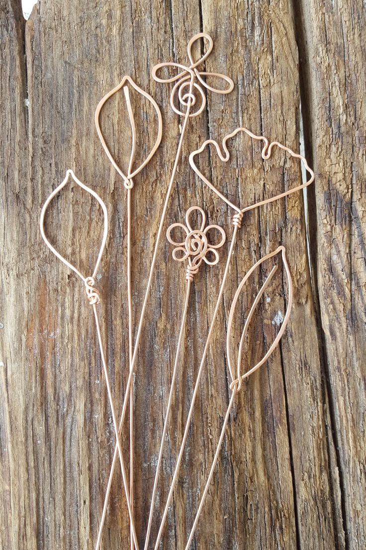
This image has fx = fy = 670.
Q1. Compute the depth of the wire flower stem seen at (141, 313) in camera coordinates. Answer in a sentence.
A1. Its depth is about 344 millimetres.

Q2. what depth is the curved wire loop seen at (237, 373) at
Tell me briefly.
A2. 339 millimetres, roughly.

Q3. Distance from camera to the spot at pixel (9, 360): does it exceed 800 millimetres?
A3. No

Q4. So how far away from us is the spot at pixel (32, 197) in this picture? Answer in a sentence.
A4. It's about 355 millimetres away.

